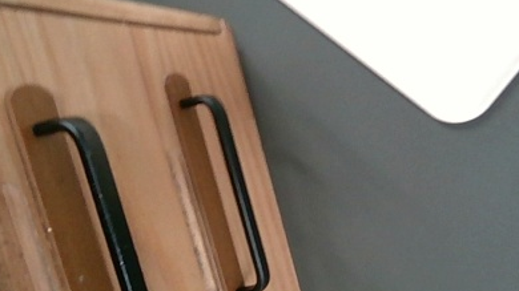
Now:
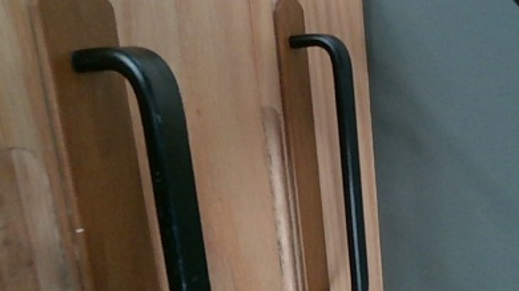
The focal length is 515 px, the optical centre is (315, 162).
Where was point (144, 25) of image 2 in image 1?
[73, 105]
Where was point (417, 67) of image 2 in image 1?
[289, 109]
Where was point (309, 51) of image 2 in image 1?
[197, 108]
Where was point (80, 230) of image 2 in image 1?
[50, 230]
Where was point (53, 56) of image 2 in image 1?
[21, 128]
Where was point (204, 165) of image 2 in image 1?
[127, 191]
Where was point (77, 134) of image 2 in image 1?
[41, 173]
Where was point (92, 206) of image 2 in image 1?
[55, 216]
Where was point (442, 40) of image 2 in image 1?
[302, 86]
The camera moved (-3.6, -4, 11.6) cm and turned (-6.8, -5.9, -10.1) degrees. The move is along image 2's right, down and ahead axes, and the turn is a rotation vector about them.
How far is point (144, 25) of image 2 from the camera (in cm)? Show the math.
Same point in image 1: (73, 105)
Lens distortion: small
Without the rotation = (73, 105) rotated by (6.8, 5.9, 10.1) degrees = (148, 9)
Parallax in y = 9 - 25 = -16 px
Pixels from centre = 9 - 162 = -153 px
Depth = (focal length * move down - pixels from centre * move ahead) / parallax = (515 * (-4) - (-153) * 11.6) / (-16) = (-2060 - (-1774.8)) / (-16) = -285.2 / (-16) = 17.8 cm
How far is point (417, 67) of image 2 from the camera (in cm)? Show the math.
Same point in image 1: (289, 109)
Lens distortion: small
Without the rotation = (289, 109) rotated by (6.8, 5.9, 10.1) degrees = (357, 47)
Parallax in x = 357 - 417 = -60 px
Pixels from centre = 357 - 315 = 42 px
Depth = (focal length * move right - pixels from centre * move ahead) / parallax = (515 * (-3.6) - 42 * 11.6) / (-60) = (-1854 - 487.2) / (-60) = -2341.2 / (-60) = 39.0 cm
